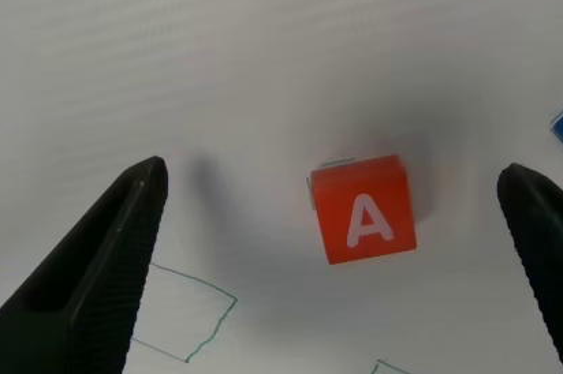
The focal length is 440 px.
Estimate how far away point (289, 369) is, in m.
0.184
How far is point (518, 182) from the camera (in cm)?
11.2
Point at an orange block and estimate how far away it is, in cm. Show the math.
Pixel: (360, 189)
Opposite edges: (355, 163), (373, 256)
Size in the image = √((373 − 355)² + (256 − 163)²) = 95 px
Actual size ≈ 3.1 cm
Depth = focal length × actual size / size in the image = 440 × 3.1 / 95 = 14.4 cm
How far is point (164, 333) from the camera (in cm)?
17.8
